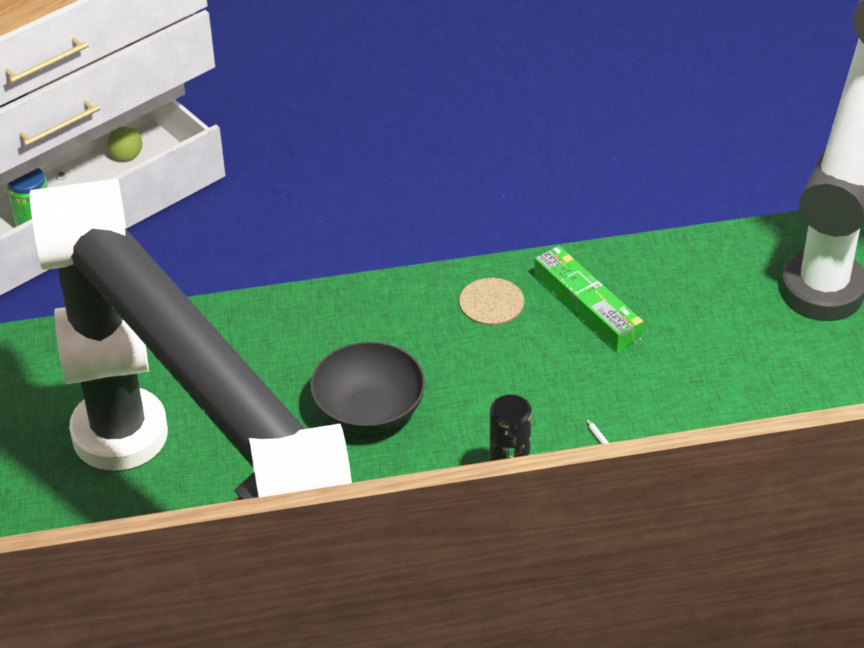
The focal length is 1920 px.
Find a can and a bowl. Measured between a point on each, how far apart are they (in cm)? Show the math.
Can: at (510, 428), depth ≈ 243.9 cm
Bowl: at (368, 387), depth ≈ 265.6 cm
Offset across the image ≈ 19.2 cm
Depth offset = 265.6 − 243.9 = 21.7 cm
Straight-line distance = √(offset across the image² + depth offset²) = √(19.2² + 21.7²) = 29.0 cm
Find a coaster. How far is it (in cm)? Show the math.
Position in the image: (492, 301)
Opposite edges: (459, 301), (523, 301)
Size in pixels = 523 − 459 = 64 px
Real size ≈ 9.2 cm
Distance = focal length × real size / size in pixels = 1920 × 9.2 / 64 = 276.0 cm
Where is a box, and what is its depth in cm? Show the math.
Position in the image: (588, 299)
Opposite edges: (574, 313), (601, 284)
Size in pixels = √((601 − 574)² + (313 − 284)²) = 40 px
Real size ≈ 5.7 cm
Distance = focal length × real size / size in pixels = 1920 × 5.7 / 40 = 273.6 cm
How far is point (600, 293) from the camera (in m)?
2.730
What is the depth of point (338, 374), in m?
2.651
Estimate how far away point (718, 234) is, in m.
2.870
